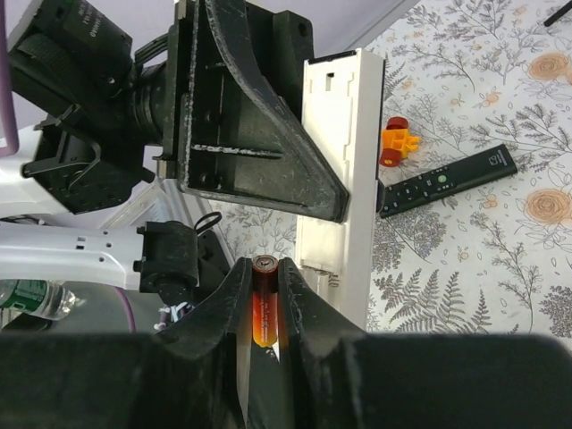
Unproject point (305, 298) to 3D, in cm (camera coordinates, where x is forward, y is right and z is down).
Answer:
(10.0, 0.5, 2.2)

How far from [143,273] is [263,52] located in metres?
0.299

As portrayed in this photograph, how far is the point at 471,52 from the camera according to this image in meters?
0.526

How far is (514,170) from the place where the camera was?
1.372ft

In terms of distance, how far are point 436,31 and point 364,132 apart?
1.679ft

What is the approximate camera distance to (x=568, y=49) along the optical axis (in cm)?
46.2

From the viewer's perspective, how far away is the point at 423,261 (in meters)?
0.434

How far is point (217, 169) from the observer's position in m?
0.194

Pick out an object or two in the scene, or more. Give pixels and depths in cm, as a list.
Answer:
- orange toy car (396, 144): 49.1 cm
- black remote (449, 179): 44.6 cm

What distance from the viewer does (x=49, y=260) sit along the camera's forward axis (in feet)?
1.296

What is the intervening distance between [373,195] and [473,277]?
289 millimetres

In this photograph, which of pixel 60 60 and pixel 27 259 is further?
pixel 27 259

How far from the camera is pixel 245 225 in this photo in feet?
1.929

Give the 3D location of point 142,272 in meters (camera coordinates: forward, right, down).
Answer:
(0.421, -0.160, 0.064)

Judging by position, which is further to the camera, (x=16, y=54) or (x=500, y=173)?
(x=500, y=173)

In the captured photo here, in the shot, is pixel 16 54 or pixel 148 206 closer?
pixel 16 54

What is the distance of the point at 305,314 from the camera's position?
8.9 cm

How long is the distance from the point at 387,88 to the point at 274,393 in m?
0.440
